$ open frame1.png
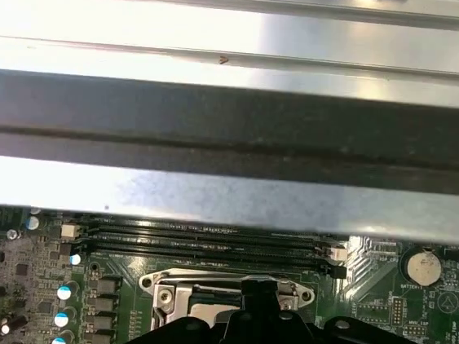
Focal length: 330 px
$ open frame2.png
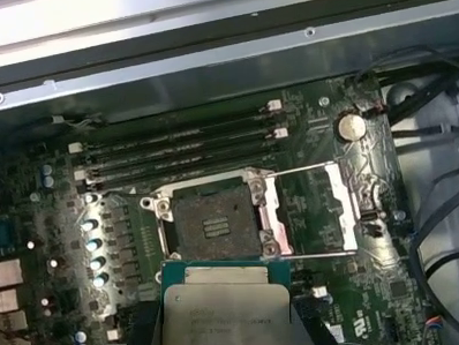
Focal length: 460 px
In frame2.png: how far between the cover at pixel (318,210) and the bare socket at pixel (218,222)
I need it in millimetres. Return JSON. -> {"answer_mm": 75}
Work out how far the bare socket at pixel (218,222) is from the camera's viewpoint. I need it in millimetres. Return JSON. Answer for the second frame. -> {"answer_mm": 339}
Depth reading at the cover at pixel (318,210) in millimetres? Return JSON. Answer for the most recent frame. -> {"answer_mm": 346}
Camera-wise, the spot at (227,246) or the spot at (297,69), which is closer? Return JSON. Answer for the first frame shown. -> {"answer": "spot at (227,246)"}
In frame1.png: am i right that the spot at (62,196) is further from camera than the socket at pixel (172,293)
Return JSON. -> {"answer": false}
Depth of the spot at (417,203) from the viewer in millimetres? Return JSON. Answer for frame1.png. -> {"answer_mm": 44}
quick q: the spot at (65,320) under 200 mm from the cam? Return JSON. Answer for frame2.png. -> {"answer": false}
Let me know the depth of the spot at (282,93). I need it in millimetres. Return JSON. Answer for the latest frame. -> {"answer_mm": 346}
